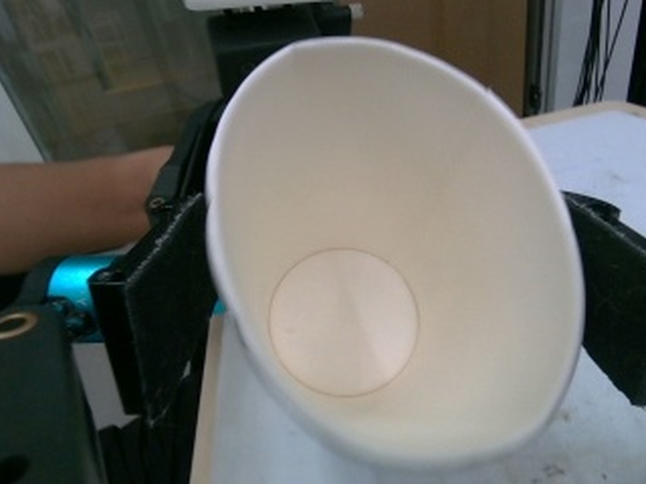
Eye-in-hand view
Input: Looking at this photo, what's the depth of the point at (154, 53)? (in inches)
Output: 67.8
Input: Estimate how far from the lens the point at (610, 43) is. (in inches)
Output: 42.0
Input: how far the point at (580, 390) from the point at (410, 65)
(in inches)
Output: 8.3
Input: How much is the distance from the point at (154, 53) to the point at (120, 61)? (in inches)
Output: 5.2
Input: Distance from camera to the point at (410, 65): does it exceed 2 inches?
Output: Yes
